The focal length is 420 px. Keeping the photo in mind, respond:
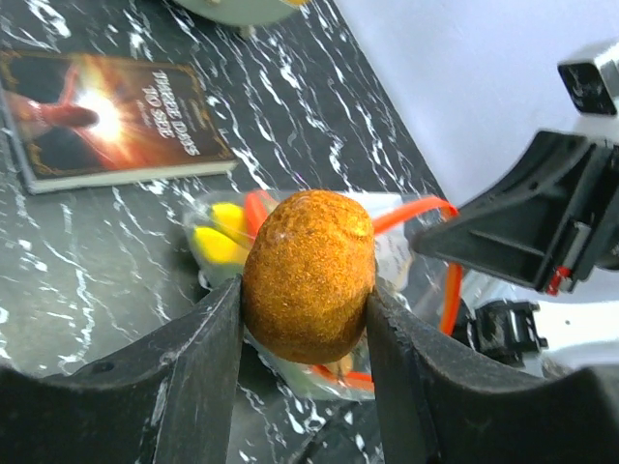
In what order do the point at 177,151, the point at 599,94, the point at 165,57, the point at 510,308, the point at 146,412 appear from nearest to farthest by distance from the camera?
1. the point at 146,412
2. the point at 599,94
3. the point at 177,151
4. the point at 165,57
5. the point at 510,308

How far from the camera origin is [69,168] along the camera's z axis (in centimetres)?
37.0

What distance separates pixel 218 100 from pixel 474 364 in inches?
20.40

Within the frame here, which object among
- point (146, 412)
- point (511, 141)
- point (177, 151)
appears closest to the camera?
point (146, 412)

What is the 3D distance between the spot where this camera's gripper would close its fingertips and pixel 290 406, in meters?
0.341

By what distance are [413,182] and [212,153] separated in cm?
40.6

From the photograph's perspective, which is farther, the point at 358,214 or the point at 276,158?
the point at 276,158

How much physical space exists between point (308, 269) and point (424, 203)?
0.165 meters

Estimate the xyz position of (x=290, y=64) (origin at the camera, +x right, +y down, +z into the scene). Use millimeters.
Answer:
(-29, -260, 650)

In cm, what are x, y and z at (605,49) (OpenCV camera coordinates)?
(17.8, -10.9, 24.8)

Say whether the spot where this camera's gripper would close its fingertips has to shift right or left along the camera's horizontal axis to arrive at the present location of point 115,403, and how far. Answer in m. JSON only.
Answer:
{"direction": "left", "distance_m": 0.022}

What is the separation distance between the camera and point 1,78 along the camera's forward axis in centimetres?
36.9

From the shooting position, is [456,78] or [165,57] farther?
[456,78]

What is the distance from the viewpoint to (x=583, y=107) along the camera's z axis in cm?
27.5

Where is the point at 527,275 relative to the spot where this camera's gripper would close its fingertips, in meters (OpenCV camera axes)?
(0.145, 0.008, 0.124)

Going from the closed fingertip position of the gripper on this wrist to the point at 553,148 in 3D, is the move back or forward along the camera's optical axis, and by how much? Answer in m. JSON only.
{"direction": "forward", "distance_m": 0.121}

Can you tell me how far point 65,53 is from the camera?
0.423 meters

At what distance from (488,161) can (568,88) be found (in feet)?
1.696

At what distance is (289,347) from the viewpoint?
13.2 centimetres

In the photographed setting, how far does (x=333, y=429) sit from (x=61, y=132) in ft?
1.359

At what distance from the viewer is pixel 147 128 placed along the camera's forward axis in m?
0.438

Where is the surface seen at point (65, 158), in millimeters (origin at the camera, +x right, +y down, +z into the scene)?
(-218, -66, 372)

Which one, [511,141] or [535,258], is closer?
[535,258]

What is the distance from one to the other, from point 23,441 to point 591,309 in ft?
2.024

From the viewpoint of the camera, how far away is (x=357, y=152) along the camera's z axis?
0.678m

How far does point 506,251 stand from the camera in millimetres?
275

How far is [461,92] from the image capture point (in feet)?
2.484
